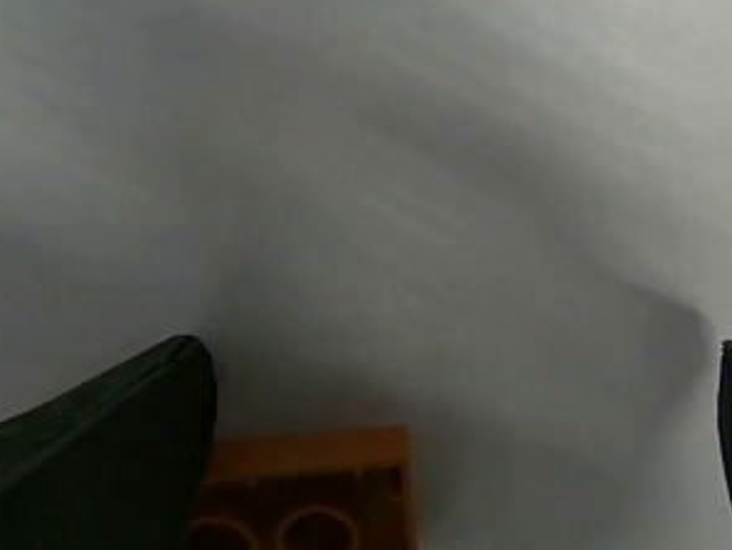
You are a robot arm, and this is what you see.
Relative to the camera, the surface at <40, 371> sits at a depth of 15.9 cm.
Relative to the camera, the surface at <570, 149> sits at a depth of 14.1 cm.
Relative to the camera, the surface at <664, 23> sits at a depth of 13.3 cm.
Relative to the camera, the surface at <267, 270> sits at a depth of 15.1 cm.
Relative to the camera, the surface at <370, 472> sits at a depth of 15.7 cm.
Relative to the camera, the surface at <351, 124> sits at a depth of 14.1 cm.
